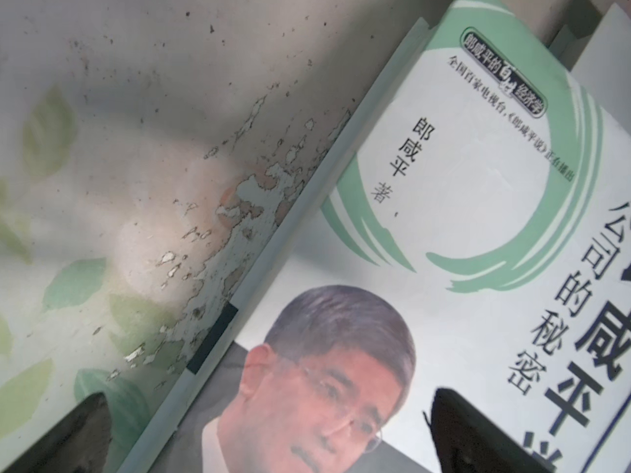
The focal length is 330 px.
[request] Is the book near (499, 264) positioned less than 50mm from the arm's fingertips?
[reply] No.
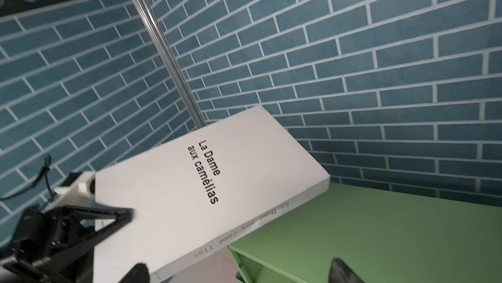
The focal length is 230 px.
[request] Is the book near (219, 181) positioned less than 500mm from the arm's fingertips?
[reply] Yes.
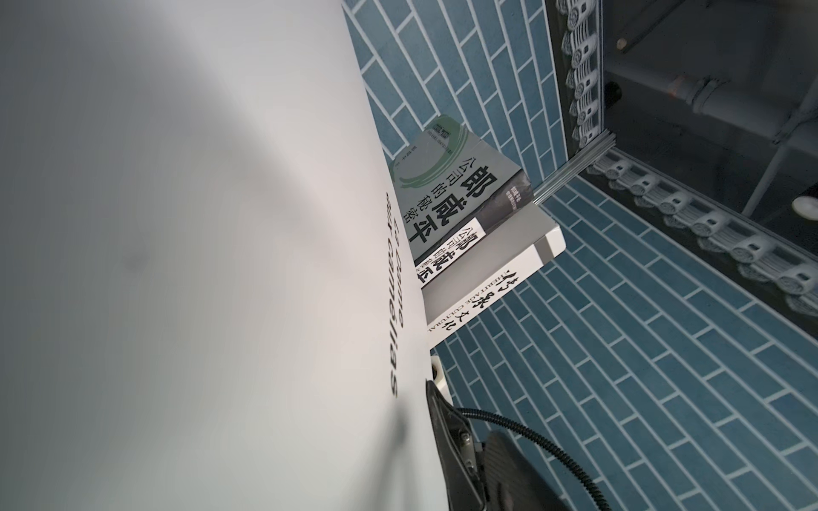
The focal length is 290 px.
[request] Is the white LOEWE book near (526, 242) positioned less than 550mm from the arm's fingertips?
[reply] Yes.
